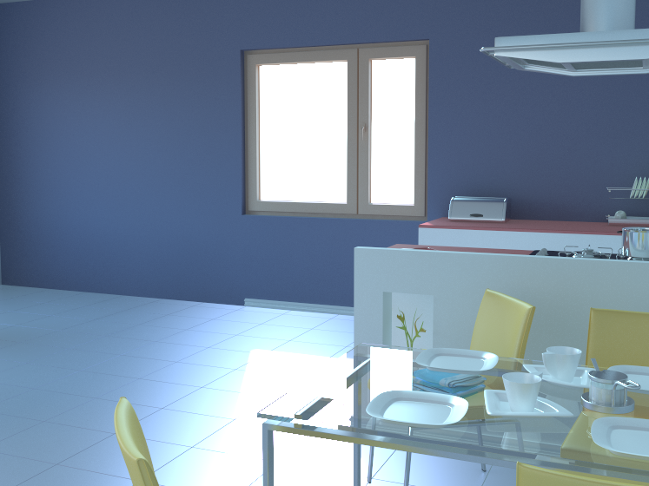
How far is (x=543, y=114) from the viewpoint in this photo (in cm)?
501

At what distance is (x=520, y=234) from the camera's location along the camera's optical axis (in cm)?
457

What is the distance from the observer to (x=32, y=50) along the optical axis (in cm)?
657

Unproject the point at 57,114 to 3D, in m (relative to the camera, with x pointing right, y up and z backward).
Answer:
(-2.28, 1.10, -6.54)

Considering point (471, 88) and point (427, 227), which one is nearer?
point (427, 227)

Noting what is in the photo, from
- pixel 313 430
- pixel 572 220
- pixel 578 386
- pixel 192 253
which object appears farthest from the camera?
pixel 192 253

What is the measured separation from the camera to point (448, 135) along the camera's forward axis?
207 inches

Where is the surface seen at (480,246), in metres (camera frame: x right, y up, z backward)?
(0.95, -0.02, -4.67)

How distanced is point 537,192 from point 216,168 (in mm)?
2438

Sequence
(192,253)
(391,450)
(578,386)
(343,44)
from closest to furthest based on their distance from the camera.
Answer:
(578,386) → (391,450) → (343,44) → (192,253)

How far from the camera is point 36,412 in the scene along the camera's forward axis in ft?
11.8

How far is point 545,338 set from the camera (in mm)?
3000

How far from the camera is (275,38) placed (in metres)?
5.68

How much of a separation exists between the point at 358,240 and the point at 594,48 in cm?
296

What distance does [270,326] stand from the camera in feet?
17.5

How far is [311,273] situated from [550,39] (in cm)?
321

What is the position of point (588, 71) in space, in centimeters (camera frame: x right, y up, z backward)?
(116, 75, -337)

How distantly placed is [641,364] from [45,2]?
5.78 metres

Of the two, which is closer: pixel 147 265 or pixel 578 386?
pixel 578 386

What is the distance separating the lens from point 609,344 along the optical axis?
247 cm

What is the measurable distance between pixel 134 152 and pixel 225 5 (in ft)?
4.65

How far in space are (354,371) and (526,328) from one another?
68cm

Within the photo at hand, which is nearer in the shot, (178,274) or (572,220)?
(572,220)
